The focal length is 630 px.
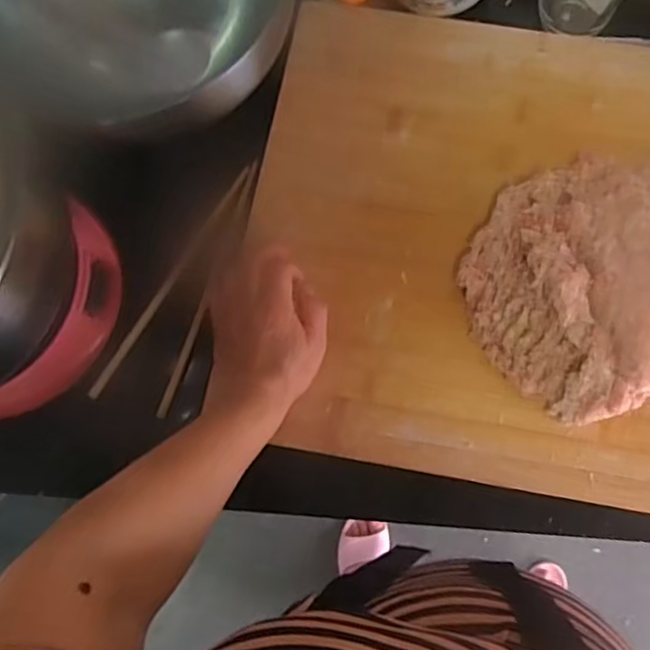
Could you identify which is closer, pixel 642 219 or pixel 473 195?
pixel 642 219

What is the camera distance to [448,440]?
0.484 metres

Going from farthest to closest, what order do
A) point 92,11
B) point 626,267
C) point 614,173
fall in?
point 92,11 > point 614,173 > point 626,267

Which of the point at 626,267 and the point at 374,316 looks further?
the point at 374,316

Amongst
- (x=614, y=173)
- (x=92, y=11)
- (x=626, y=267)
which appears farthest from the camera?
(x=92, y=11)

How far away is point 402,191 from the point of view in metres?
0.529

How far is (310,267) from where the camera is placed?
515mm

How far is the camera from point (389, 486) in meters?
0.495

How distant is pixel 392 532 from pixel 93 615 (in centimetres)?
90.7

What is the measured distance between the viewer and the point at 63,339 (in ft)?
1.683

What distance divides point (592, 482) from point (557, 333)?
0.119 meters

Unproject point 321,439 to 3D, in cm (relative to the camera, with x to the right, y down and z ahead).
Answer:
(0.0, 9.0, 49.4)

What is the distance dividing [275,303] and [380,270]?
0.312ft

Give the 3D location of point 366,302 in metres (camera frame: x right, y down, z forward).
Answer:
(0.037, -0.018, 0.515)

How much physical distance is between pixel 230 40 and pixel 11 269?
30.5 centimetres

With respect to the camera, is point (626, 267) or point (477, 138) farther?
point (477, 138)

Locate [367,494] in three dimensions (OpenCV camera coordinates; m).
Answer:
(0.036, 0.135, 0.496)

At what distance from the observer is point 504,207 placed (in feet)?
1.616

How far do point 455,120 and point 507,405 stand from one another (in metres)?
0.250

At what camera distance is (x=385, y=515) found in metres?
0.495

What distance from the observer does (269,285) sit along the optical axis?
19.10 inches

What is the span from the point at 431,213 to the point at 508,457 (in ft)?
0.690

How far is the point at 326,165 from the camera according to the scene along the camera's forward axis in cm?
53.5
